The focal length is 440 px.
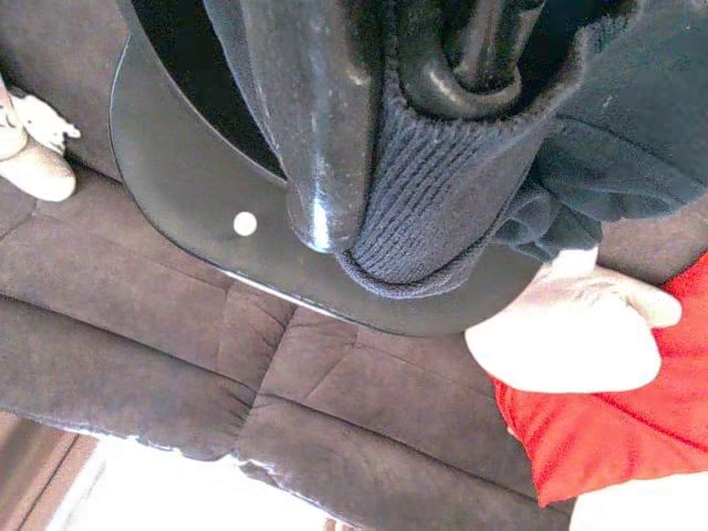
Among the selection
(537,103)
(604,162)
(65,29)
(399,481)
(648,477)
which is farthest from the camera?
(399,481)

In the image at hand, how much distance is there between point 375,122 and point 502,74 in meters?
0.018

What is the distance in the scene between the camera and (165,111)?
0.347m

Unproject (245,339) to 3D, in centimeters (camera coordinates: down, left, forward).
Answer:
(14.6, 23.0, 93.6)

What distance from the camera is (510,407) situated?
946 mm

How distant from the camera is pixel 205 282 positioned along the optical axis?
0.907 meters

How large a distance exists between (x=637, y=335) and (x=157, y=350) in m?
0.850

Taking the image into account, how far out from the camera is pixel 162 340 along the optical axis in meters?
0.900

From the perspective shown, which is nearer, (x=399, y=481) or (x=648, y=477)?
(x=648, y=477)

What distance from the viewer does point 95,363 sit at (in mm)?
869

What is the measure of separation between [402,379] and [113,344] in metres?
0.598

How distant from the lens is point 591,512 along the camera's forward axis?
3.317 ft

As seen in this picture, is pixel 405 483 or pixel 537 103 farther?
pixel 405 483

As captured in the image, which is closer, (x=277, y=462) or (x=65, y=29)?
(x=65, y=29)

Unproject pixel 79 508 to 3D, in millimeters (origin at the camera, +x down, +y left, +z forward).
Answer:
(566, 651, 1039)

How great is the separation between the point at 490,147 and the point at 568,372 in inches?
26.68

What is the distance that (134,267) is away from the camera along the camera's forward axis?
874 mm

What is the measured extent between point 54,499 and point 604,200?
1.299 meters

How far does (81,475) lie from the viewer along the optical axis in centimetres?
104.9

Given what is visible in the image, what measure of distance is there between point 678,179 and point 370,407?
2.913 feet

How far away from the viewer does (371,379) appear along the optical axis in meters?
0.958

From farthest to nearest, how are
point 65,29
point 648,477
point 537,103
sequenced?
point 648,477 > point 65,29 > point 537,103

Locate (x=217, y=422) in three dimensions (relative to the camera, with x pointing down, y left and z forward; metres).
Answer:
(0.321, 0.288, 0.929)
